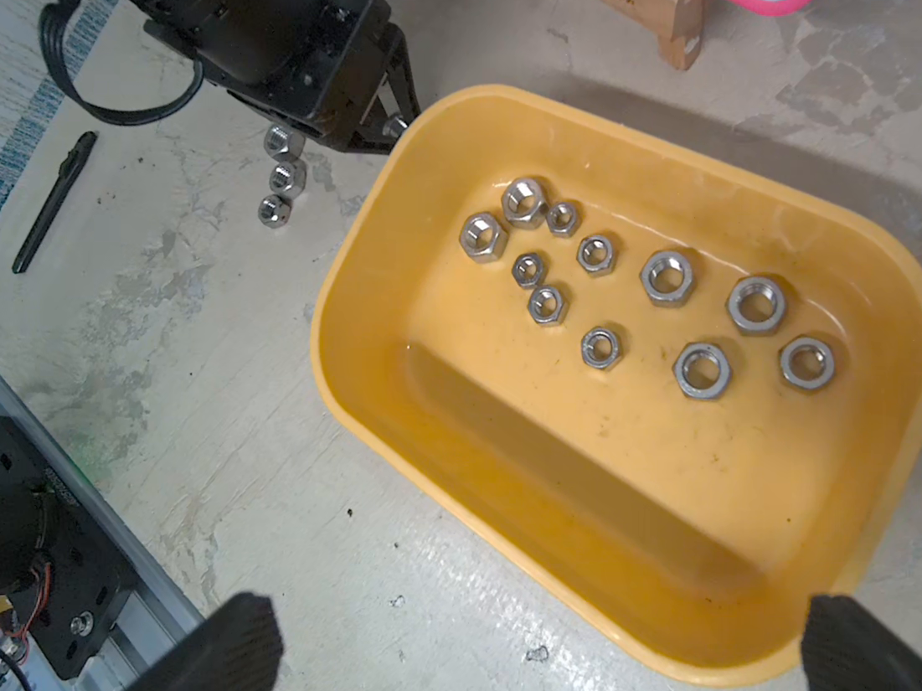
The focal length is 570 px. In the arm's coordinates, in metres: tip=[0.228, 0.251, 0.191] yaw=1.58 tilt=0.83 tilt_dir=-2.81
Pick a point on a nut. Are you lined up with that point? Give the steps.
Nut: pixel (485, 237)
Going straight down, the gripper lands at: (671, 553)
Offset right in the picture ≈ -0.095 m
Offset up in the picture ≈ 0.156 m
Picture right, in the arm's axes = (cos(yaw), sin(yaw)) = (cos(1.58), sin(1.58)) = (-0.009, 1.000)
Picture up, in the arm's axes = (-sin(yaw), cos(yaw)) = (-1.000, -0.009)
Move = offset right · picture right + offset up · picture up = -0.095 · (-0.009, 1.000) + 0.156 · (-1.000, -0.009) = (-0.155, -0.096) m
Target = tip + move = (0.228, 0.251) + (-0.155, -0.096) = (0.073, 0.155) m
Length of the move = √((-0.155)² + (-0.096)²) = 0.182 m
Lined up (within 0.02 m)? 0.182 ≥ 0.02, so no
